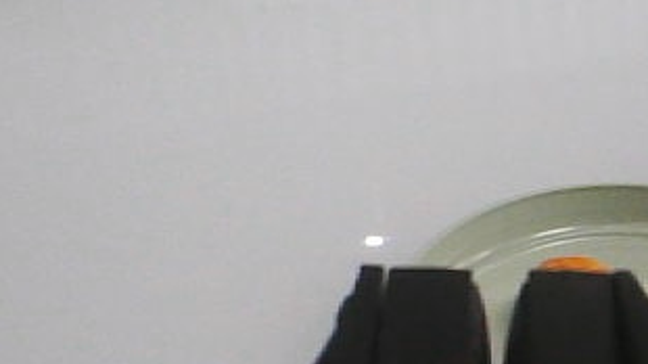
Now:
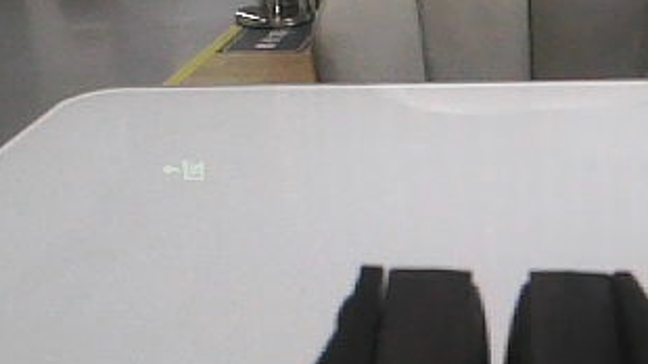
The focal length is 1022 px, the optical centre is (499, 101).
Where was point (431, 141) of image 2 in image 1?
[48, 47]
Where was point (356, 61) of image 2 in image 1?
out of view
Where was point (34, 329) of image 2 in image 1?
out of view
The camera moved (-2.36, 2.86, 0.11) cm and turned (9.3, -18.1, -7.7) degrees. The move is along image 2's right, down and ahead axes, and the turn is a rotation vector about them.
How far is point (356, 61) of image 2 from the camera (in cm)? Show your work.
Match in image 1: out of view, so can't triangulate
Depth by eye ~ 103.5 cm
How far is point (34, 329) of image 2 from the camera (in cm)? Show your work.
Match in image 1: out of view, so can't triangulate
Depth by eye ~ 52.0 cm
